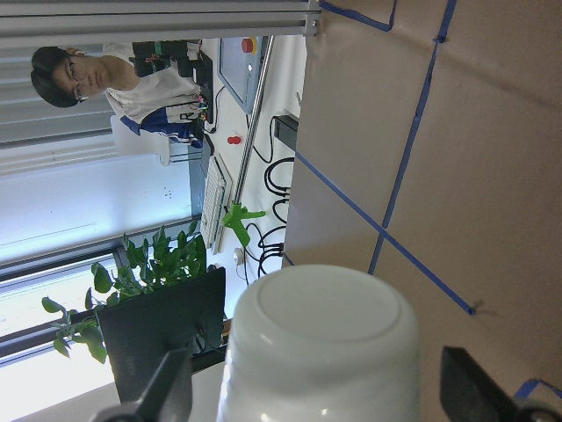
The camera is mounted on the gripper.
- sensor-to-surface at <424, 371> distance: 56 centimeters
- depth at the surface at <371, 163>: 56 centimeters
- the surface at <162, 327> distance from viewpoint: 104 centimeters
